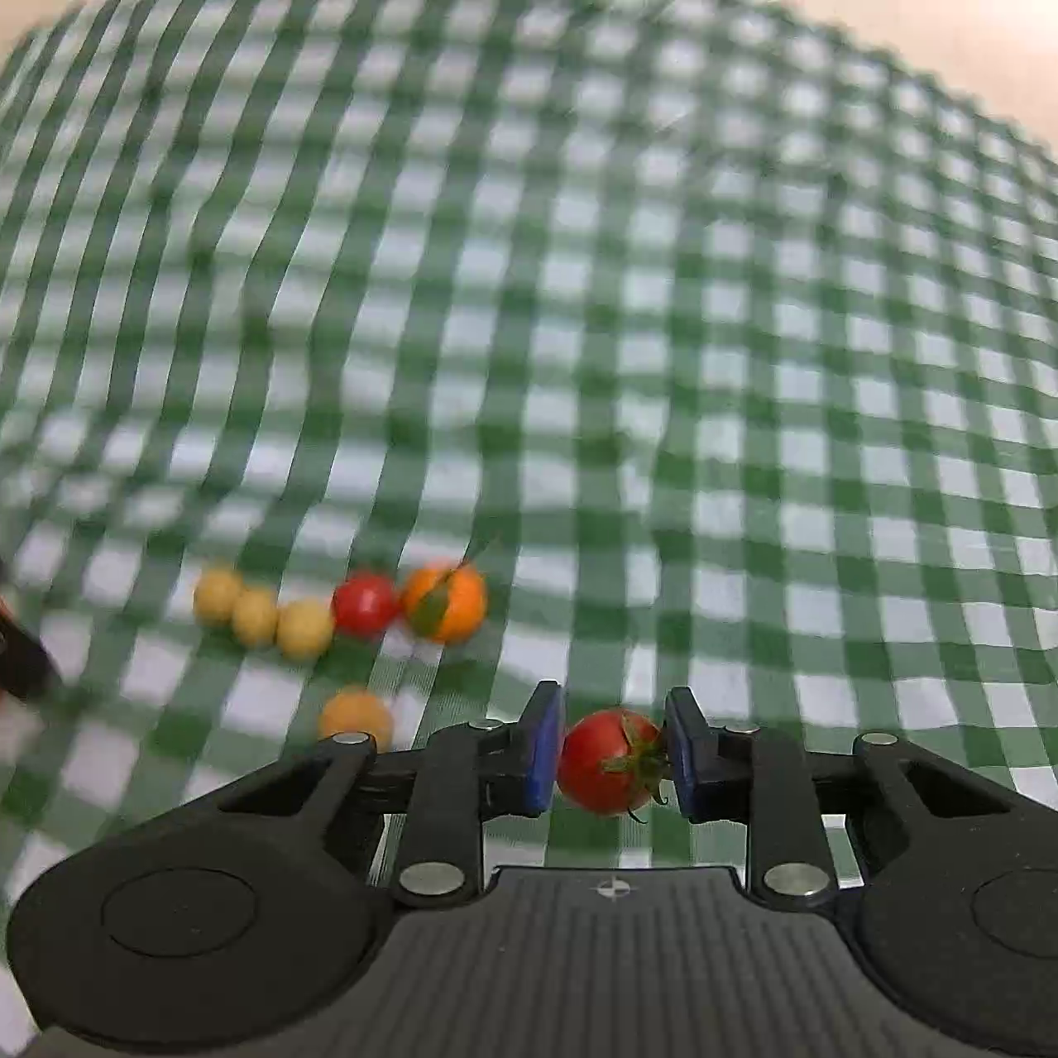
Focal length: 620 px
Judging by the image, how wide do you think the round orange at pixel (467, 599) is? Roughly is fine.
4 centimeters

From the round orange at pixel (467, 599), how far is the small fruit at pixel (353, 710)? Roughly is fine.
8 centimeters

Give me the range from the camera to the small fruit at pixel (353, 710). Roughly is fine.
21 centimeters

